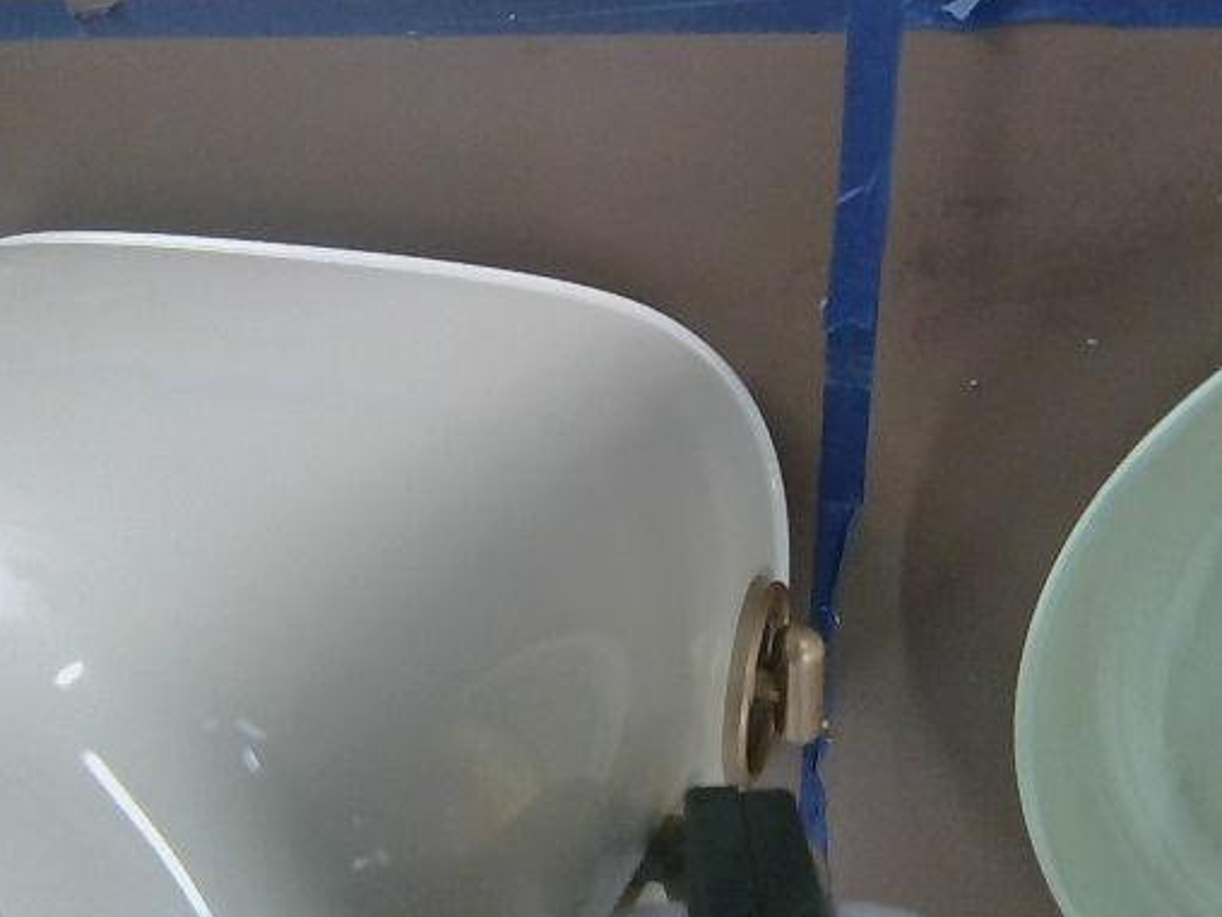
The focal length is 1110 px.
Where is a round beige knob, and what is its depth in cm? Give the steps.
Location: (770, 684)
Edge pixels: (770, 755), (787, 587)
Size in the image = √((787 − 770)² + (755 − 587)²) = 169 px
Actual size ≈ 3.3 cm
Distance = focal length × actual size ÷ size in the image = 1110 × 3.3 ÷ 169 = 21.7 cm
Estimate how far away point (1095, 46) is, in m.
0.20
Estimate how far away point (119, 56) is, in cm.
26.4
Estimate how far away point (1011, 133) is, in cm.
20.7
